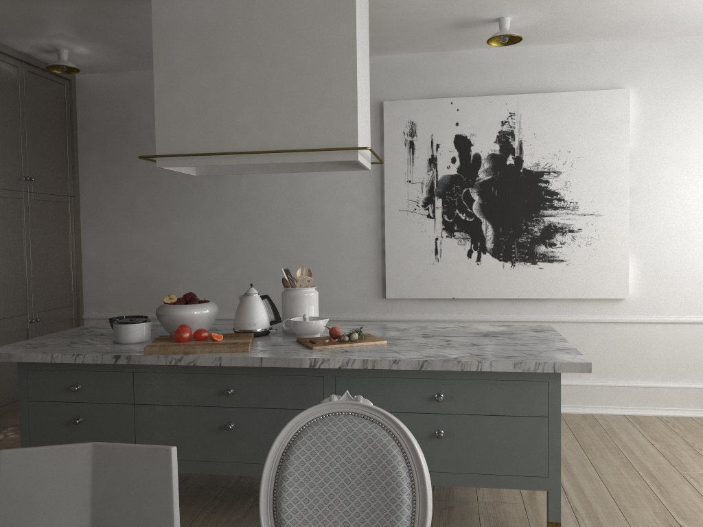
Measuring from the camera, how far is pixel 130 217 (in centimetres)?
442

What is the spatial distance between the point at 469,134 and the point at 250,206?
5.16 ft

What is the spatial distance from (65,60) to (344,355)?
2.87 m

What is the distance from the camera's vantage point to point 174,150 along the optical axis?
2.66 metres

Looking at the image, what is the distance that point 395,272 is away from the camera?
409 cm

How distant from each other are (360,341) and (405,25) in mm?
1985

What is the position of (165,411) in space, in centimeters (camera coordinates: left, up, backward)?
(74, -59, -243)

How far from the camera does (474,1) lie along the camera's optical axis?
10.4 feet

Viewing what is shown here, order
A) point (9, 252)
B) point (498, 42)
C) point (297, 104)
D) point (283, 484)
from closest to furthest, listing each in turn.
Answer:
point (283, 484) < point (297, 104) < point (498, 42) < point (9, 252)

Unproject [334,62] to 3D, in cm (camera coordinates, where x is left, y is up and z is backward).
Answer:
(7, 84, -253)

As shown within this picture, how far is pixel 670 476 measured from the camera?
9.50 feet

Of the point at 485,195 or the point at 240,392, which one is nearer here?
the point at 240,392

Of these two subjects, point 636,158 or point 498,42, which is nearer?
point 498,42

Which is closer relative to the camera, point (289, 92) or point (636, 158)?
point (289, 92)

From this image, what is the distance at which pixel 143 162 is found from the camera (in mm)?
4382

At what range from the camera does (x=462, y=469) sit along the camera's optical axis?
225cm

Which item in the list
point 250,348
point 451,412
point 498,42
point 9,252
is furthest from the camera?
point 9,252

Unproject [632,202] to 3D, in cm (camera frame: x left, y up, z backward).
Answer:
(-178, 39, -386)

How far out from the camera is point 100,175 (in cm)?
444

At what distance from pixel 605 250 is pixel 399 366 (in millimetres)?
2261

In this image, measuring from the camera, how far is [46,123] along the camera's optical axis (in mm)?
4159

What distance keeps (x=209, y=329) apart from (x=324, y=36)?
146 cm

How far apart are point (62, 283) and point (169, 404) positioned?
2.35 meters
